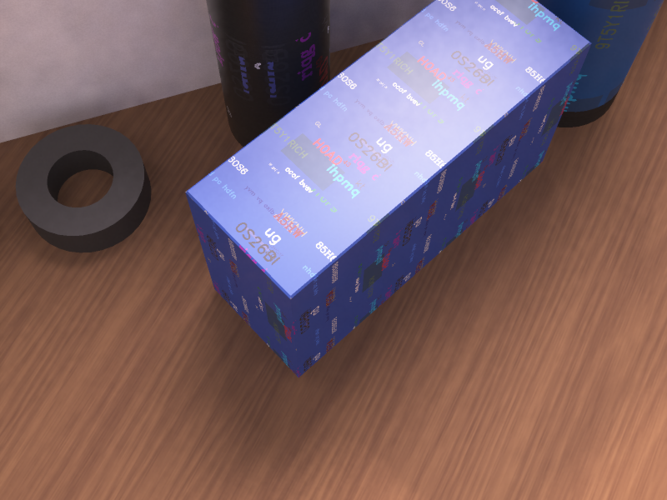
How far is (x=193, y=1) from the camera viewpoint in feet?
1.400

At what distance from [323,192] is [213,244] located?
5.5 centimetres

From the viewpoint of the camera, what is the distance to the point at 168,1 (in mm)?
421

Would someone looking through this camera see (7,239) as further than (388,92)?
Yes

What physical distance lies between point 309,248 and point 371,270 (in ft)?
0.163

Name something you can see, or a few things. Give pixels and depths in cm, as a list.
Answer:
- box (383, 168): 35.3 cm

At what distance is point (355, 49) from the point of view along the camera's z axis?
49.8 cm

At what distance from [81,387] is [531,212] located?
23.3 cm

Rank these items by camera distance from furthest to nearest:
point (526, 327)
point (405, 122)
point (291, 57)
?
point (526, 327) > point (291, 57) > point (405, 122)

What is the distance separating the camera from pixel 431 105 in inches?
14.40

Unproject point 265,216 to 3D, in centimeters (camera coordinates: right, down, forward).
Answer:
(-2.6, -1.3, 34.4)

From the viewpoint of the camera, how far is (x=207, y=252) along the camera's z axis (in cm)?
39.3

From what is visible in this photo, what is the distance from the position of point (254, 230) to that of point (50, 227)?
0.450 ft

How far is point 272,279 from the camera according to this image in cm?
33.4

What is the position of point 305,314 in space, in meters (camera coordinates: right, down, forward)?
(-0.011, 0.025, 0.358)

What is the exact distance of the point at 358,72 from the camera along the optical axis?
1.221 ft

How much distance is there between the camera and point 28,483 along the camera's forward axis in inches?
15.73
